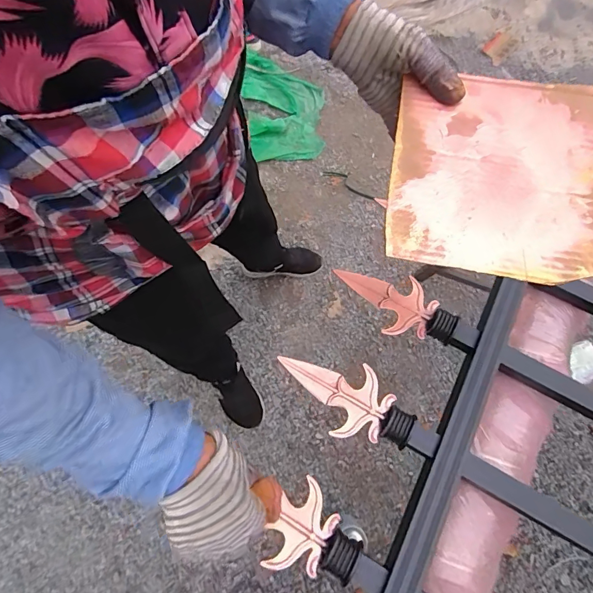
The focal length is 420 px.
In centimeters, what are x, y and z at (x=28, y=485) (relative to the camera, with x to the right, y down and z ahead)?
(-59.3, 41.5, 104.2)

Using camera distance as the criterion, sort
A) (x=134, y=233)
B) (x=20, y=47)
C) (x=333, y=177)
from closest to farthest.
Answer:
(x=20, y=47)
(x=134, y=233)
(x=333, y=177)

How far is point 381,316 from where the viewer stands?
1161 millimetres

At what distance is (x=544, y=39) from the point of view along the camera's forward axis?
5.457 feet

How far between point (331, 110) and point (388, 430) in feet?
4.222

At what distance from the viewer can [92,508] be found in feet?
3.378

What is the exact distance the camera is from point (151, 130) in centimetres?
24.5

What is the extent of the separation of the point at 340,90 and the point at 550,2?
113.8cm

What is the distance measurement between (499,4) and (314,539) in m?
2.182

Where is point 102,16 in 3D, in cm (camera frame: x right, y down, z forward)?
(-7.1, -10.5, 15.1)

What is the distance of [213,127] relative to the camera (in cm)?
27.5

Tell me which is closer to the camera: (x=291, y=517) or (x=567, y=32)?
(x=291, y=517)

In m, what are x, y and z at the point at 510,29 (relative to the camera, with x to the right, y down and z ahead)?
(0.944, -1.175, 1.634)

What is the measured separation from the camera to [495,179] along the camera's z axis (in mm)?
324

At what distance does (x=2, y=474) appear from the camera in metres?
1.044

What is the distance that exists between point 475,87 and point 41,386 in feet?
1.347

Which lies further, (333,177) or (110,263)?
(333,177)

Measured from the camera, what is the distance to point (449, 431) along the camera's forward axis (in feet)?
1.499

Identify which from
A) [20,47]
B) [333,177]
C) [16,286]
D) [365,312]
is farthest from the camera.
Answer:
[333,177]

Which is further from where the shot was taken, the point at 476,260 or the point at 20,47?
the point at 476,260

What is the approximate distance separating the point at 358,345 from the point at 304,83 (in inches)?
39.03

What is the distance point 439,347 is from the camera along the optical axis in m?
1.113

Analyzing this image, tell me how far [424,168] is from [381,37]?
0.376ft
